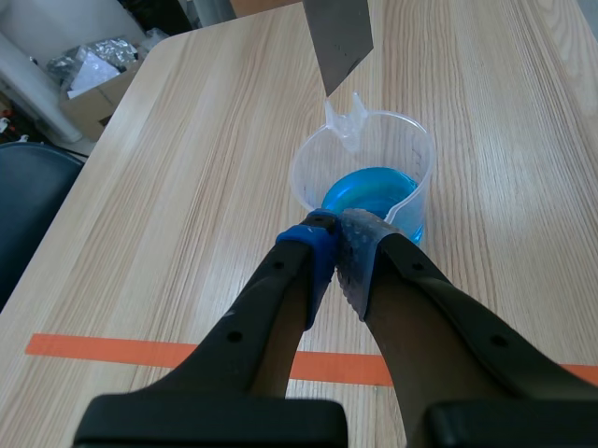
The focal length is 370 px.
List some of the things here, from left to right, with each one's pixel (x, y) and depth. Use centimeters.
- cardboard box: [5, 103]; 173.1 cm
- dark chair: [35, 179]; 46.6 cm
- cardboard box: [91, 111]; 180.4 cm
- clear plastic bag: [118, 52]; 184.1 cm
- clear plastic bag: [154, 35]; 193.8 cm
- orange tape strip: [355, 369]; 25.0 cm
- clear plastic measuring cup: [380, 162]; 28.9 cm

